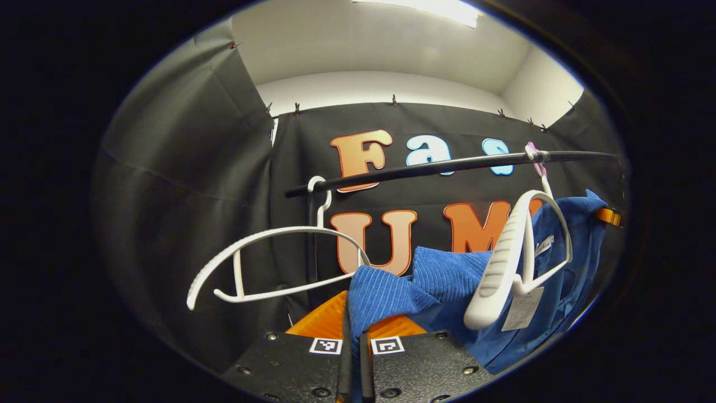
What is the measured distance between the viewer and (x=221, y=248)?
0.390 metres

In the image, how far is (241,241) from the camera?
139 mm

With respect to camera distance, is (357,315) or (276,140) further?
(276,140)

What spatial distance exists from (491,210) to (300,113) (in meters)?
1.078

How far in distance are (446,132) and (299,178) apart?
0.739m

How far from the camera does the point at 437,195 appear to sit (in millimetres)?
655

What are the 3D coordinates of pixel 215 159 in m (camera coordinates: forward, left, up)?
(0.389, 0.420, 0.151)

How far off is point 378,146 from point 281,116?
594mm

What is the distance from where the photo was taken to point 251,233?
56.3 centimetres

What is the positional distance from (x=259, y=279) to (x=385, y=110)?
1.018m

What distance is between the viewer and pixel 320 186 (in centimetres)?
26.6

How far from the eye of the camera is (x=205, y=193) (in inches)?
13.86

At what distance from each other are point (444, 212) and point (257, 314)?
81.4 cm

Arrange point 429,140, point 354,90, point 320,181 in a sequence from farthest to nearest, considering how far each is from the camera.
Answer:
1. point 354,90
2. point 429,140
3. point 320,181

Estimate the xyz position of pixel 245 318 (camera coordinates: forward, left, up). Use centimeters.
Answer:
(36.5, 35.3, -41.0)

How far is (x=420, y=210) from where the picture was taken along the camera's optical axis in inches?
25.38

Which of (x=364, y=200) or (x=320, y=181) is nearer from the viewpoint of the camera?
(x=320, y=181)

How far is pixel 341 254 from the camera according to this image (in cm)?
64.7

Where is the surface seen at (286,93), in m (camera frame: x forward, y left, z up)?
(1.381, 0.714, 1.274)

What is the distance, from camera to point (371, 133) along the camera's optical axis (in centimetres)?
74.4

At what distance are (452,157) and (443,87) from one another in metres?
1.455

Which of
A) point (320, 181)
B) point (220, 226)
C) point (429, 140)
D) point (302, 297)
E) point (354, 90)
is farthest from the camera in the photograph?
point (354, 90)
